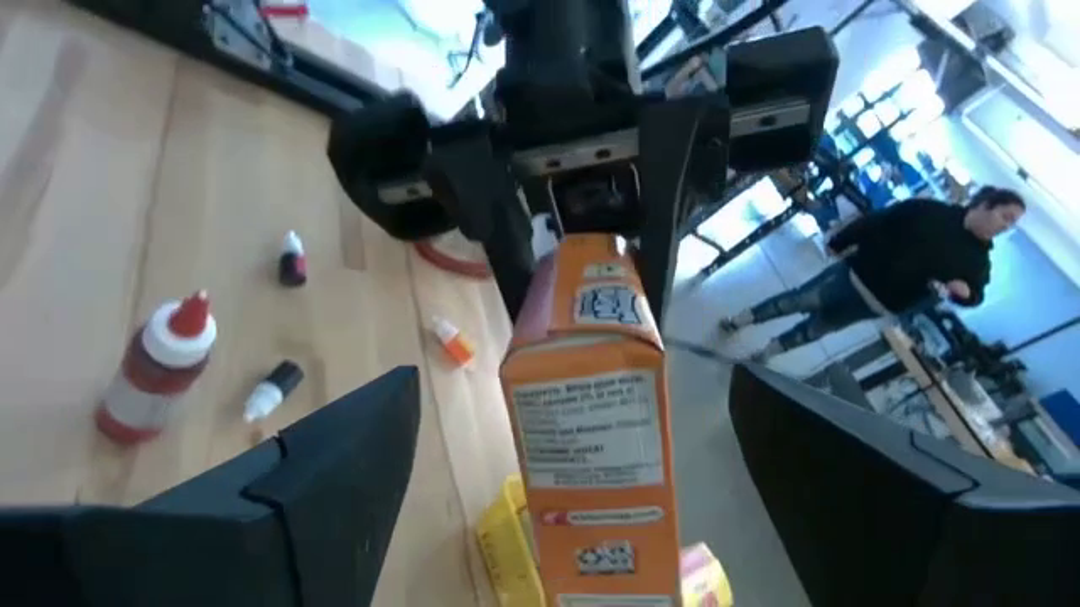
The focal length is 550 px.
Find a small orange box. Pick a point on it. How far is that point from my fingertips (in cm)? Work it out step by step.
Where the fingertips would meet: pixel (589, 391), depth ≈ 10.9 cm
Small orange box: pixel (583, 378), depth ≈ 13.8 cm
Forward = object depth - fingertip depth = 13.8 - 10.9 = 2.9 cm
Right of the fingertips ≈ 0.1 cm
Down from the fingertips ≈ 0.2 cm
Straight-line distance = sqrt(forward^2 + right^2 + down^2) = sqrt(2.9^2 + 0.1^2 + 0.2^2) = 2.9 cm
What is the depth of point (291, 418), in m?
0.364
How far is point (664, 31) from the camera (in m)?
3.800
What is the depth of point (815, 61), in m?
0.182
